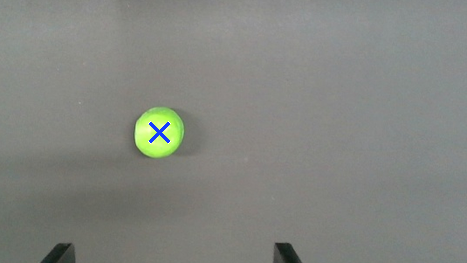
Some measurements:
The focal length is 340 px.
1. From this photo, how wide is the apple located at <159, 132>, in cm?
7.6 centimeters.
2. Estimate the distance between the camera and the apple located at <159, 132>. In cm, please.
49.3 centimeters.
